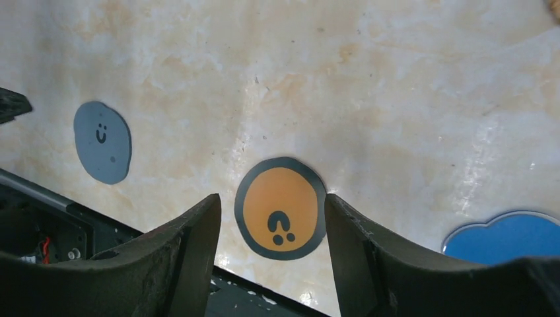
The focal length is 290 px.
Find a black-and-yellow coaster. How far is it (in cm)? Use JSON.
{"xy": [280, 195], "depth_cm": 23.7}
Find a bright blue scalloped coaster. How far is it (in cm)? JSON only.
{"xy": [520, 234], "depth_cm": 18.1}
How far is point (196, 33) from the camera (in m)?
0.241
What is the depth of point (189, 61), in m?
0.248
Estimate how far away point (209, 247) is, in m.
0.122
